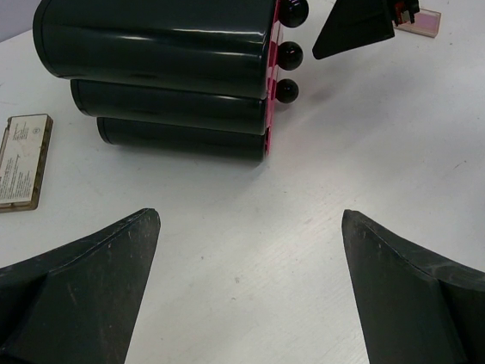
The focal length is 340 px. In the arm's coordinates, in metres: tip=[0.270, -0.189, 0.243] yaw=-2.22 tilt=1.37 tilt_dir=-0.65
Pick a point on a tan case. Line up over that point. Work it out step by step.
Tan case: pixel (22, 161)
Where the gripper would land: (253, 298)
Offset right in the image ≈ -0.281 m
Offset up in the image ≈ 0.152 m
Image right, in the arm's axes = (cos(yaw), sin(yaw)) = (cos(-2.22), sin(-2.22)) = (-0.605, -0.797)
Image up, in the arm's axes = (-sin(yaw), cos(yaw)) = (0.797, -0.605)
Move = offset right × image right + offset up × image up = -0.281 × (-0.605, -0.797) + 0.152 × (0.797, -0.605) = (0.291, 0.132) m
Goal = tip + move = (0.270, -0.189) + (0.291, 0.132) = (0.561, -0.057) m
Distance to move = √(0.291² + 0.132²) = 0.320 m
Lined up before the move (within 0.02 m)? 0.320 ≥ 0.02, so no
